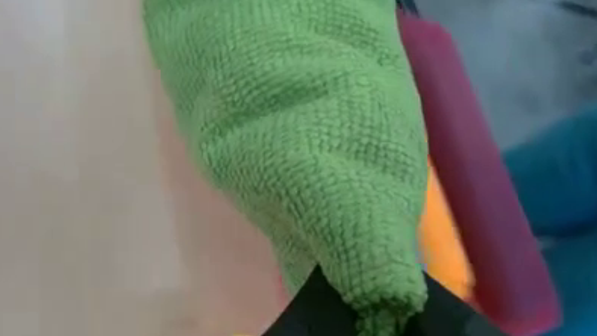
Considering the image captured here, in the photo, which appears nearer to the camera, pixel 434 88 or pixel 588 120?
pixel 434 88

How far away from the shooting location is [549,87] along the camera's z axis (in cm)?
253.0

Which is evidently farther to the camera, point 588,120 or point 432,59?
point 588,120

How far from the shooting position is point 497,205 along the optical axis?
0.402 meters

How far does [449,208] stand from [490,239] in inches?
1.60

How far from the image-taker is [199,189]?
31.4 centimetres

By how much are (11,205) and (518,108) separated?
93.00 inches

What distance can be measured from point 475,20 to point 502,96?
42.5 centimetres

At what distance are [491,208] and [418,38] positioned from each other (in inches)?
6.12

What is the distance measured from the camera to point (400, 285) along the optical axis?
8.1 cm

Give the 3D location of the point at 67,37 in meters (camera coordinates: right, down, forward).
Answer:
(-0.143, -0.081, 0.313)

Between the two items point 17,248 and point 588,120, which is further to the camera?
point 588,120

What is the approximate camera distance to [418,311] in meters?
0.074

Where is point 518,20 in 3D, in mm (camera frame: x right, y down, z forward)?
(1192, -795, 2675)

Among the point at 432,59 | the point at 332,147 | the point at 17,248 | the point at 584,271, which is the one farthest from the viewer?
the point at 584,271

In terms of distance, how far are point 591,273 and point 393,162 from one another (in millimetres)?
746

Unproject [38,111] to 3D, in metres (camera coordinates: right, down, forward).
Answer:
(-0.148, -0.032, 0.284)

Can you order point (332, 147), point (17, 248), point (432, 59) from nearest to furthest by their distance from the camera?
point (332, 147), point (17, 248), point (432, 59)

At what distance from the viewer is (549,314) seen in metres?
0.366

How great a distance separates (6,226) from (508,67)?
2.495 meters

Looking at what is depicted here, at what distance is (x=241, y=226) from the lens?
0.319 m

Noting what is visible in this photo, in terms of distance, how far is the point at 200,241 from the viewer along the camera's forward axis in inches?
11.80

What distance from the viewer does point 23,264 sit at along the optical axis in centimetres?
24.6
